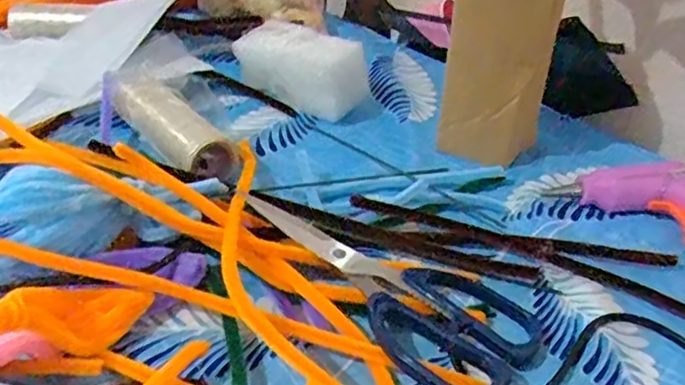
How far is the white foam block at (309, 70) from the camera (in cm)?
51.0
